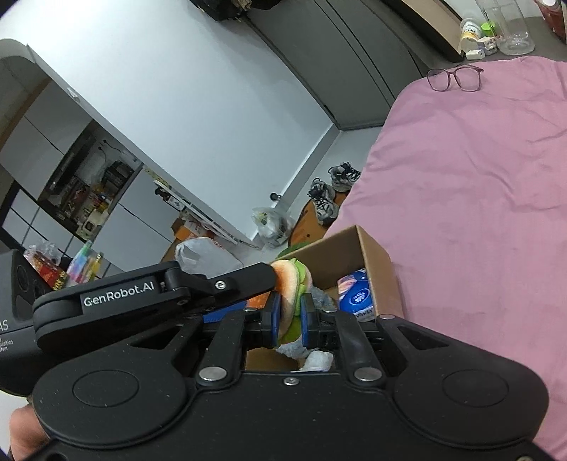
straight-line distance the point at (138, 184) to the box at (376, 255) ... 2.33m
the box at (376, 255) depth (from camera) ... 0.26m
the point at (147, 44) camera depth ... 0.89m
the point at (108, 172) distance from lens ... 2.07m
which farther the point at (294, 220) or the point at (415, 22) ... the point at (294, 220)
